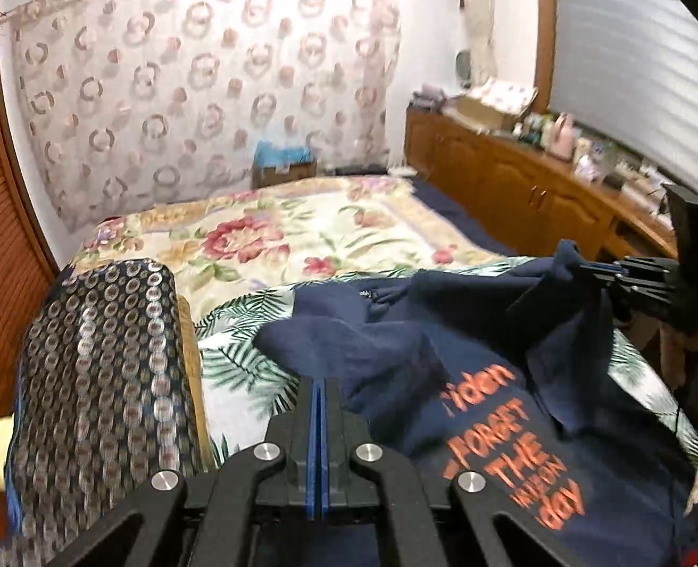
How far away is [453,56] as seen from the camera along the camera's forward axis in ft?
5.90

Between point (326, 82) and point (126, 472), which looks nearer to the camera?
point (126, 472)

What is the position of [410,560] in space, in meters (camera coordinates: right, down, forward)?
(0.012, 0.048, 0.042)

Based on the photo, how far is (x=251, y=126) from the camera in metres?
1.66

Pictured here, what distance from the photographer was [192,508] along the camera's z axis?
54 mm

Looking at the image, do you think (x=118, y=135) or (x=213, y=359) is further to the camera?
(x=118, y=135)

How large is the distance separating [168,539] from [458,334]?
1.132 ft

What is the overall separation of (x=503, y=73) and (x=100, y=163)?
242.5cm

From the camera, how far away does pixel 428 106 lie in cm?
182.0

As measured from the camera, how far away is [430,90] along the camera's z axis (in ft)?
5.75

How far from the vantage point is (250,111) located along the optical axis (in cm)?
160.8

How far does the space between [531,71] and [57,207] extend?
2894 millimetres

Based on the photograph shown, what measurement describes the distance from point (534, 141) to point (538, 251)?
2.112 feet

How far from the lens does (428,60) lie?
5.834 feet

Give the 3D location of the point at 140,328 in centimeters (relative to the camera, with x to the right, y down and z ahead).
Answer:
(-16.9, 3.4, 22.7)

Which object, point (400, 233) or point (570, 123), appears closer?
point (400, 233)

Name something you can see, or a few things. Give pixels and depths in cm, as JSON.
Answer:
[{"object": "flowery bed cover", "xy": [327, 227], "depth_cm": 106.3}]

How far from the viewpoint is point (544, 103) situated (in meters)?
1.45
